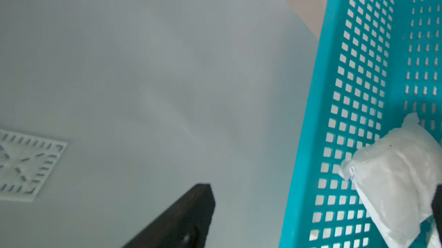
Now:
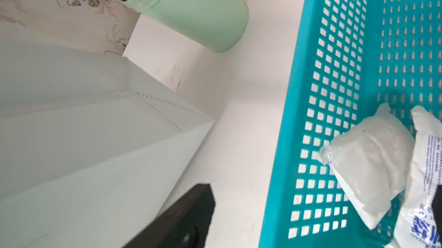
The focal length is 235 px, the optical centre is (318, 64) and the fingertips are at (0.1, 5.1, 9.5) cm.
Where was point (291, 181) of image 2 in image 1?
[310, 197]
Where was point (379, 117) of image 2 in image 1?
[407, 129]
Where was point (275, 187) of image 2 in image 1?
[292, 203]
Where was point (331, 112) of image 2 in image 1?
[354, 122]
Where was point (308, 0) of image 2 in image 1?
[331, 0]
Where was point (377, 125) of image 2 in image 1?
[405, 139]
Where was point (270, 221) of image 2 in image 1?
[287, 240]
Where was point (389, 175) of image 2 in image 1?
[418, 197]
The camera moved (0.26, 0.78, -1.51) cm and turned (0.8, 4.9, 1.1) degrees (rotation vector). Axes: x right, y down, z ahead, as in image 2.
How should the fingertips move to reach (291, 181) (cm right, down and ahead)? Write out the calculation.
Match in image 1: (310, 197)
Lens distortion: small
Without the rotation = (310, 197) rotated by (-0.8, -4.9, -1.1) degrees = (292, 203)
Disparity in y = 203 − 181 = 22 px
Pixels from centre = 203 − 64 = 139 px
Depth = (focal length × move down − pixels from centre × move ahead) ÷ disparity = (235 × 0.78 − 139 × (-1.51)) ÷ 22 = (183.3 − (-209.89)) ÷ 22 = 393.19 ÷ 22 = 17.9 cm
Right of the camera ≈ -2.1 cm
Down from the camera ≈ 8.4 cm
From the fingertips = (right, down, depth) − fingertips = (-2.1, 8.4, 17.9) − (0.1, 5.1, 9.5) = (-2.2, 3.3, 8.4) cm
If I closed now, would that point be between the fingertips? no
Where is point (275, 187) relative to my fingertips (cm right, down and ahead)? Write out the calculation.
Match in image 1: (292, 203)
Lens distortion: small
Without the rotation = (292, 203) rotated by (-0.8, -4.9, -1.1) degrees = (274, 210)
Disparity in y = 210 − 187 = 23 px
Pixels from centre = 210 − 64 = 146 px
Depth = (focal length × move down − pixels from centre × move ahead) ÷ disparity = (235 × 0.78 − 146 × (-1.51)) ÷ 23 = (183.3 − (-220.46)) ÷ 23 = 403.76 ÷ 23 = 17.6 cm
Right of the camera ≈ -3.3 cm
Down from the camera ≈ 8.6 cm
From the fingertips = (right, down, depth) − fingertips = (-3.3, 8.6, 17.6) − (0.1, 5.1, 9.5) = (-3.4, 3.5, 8.1) cm
If I closed now, would that point be between the fingertips? no
